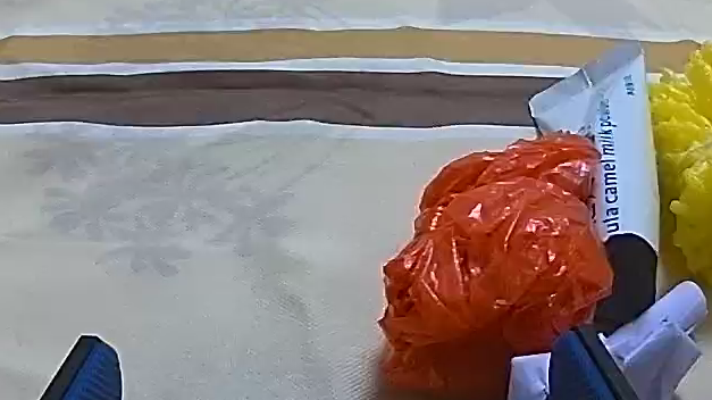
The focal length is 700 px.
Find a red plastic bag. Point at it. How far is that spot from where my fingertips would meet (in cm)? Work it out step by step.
Where the fingertips would meet: pixel (332, 349), depth ≈ 13.1 cm
Red plastic bag: pixel (503, 267), depth ≈ 13.7 cm
Forward = object depth − fingertip depth = 13.7 − 13.1 = 0.6 cm
Right of the fingertips ≈ 3.5 cm
Down from the fingertips ≈ -1.5 cm
Distance = √(forward² + right² + down²) = √(0.6² + 3.5² + (-1.5)²) = 3.9 cm
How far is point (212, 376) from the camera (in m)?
0.160
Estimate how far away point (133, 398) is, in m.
0.154
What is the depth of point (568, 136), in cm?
17.0
